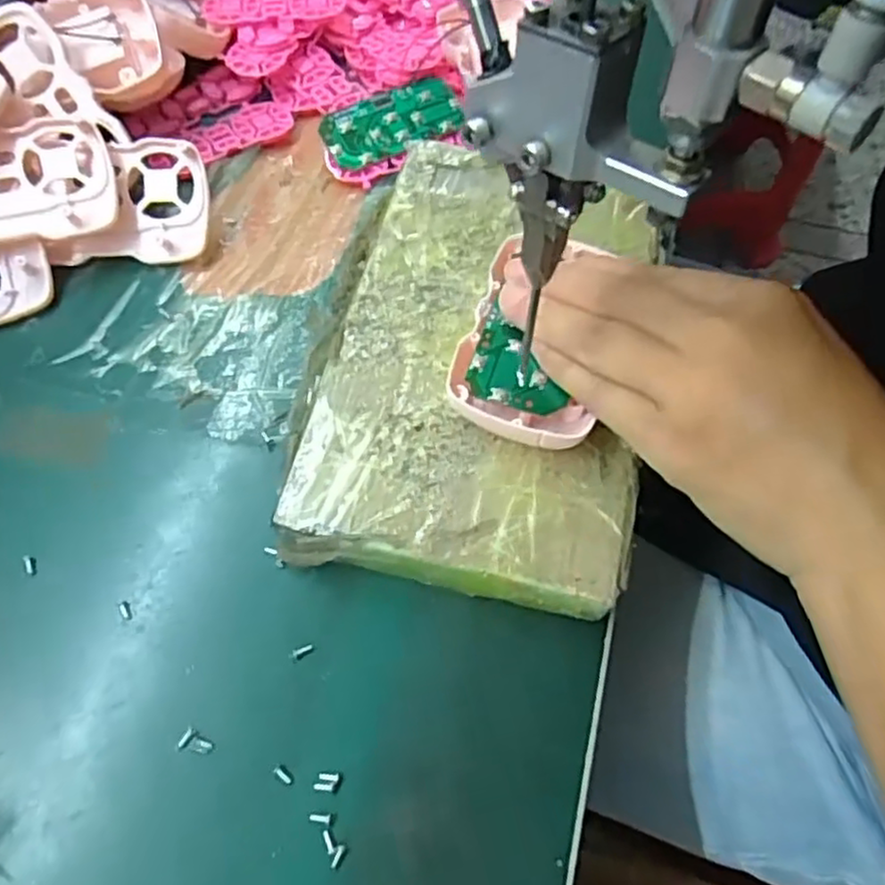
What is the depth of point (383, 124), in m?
0.35
